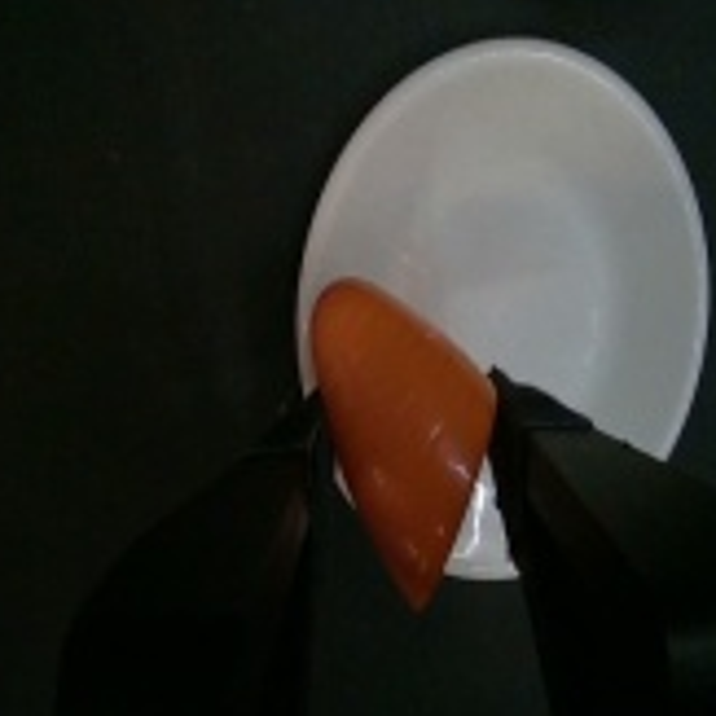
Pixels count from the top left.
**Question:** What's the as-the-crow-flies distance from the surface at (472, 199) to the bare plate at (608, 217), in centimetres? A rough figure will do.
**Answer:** 3 cm.

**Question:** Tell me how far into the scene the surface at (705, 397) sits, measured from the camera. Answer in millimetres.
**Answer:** 190 mm.

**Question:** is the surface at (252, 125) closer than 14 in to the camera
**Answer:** Yes.

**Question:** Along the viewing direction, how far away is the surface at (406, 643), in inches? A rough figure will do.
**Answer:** 8 in.

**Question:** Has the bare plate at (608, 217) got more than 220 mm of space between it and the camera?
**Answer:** No.

